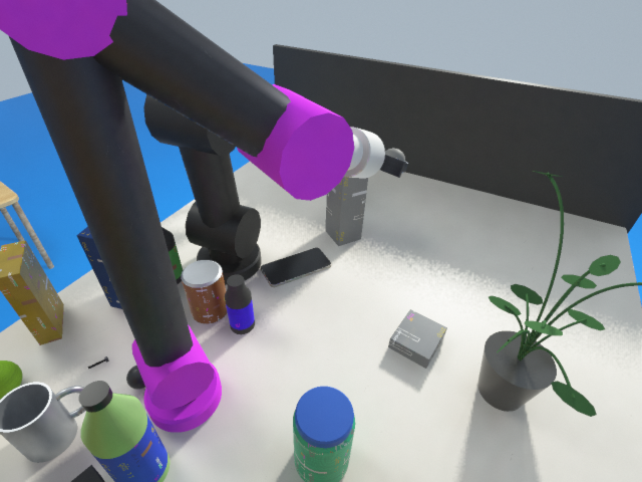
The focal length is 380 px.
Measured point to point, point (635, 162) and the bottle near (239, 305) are 102 cm apart.
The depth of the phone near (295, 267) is 87 cm.
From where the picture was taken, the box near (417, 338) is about 70 cm away.
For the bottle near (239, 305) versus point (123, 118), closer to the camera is point (123, 118).
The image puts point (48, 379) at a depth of 65 cm.
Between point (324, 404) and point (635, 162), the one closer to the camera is point (324, 404).
